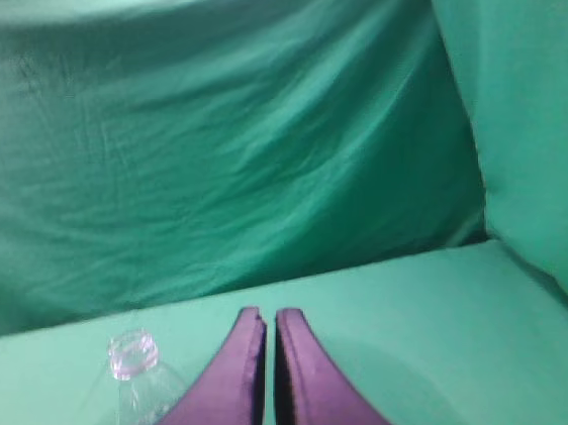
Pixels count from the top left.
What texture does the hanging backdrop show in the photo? It looks like cloth with soft creases and folds.
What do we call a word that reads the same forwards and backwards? It is called a palindrome.
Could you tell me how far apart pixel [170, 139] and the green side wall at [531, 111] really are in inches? approx. 17.7 in
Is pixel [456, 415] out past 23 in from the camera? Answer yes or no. no
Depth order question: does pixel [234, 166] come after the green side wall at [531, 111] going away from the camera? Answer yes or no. yes
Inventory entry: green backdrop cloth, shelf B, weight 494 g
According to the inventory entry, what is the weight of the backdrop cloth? 494 g
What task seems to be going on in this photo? A gripper seems to be approaching a clear bottle, perhaps to pick it up.
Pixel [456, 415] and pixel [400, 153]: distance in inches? approx. 14.5 in
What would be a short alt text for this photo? Gripper near a clear bottle on green
